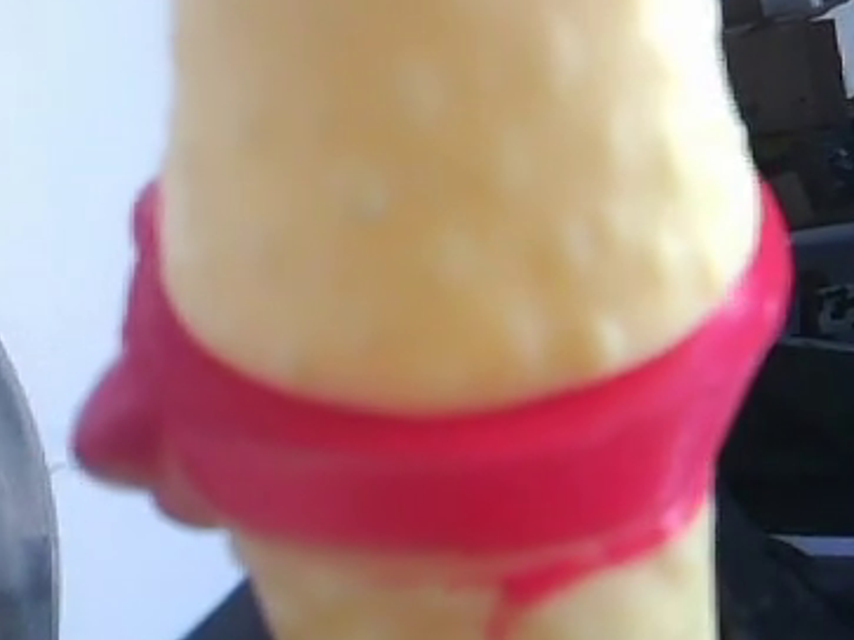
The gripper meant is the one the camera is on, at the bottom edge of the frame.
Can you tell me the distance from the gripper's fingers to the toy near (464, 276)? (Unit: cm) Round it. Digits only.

6

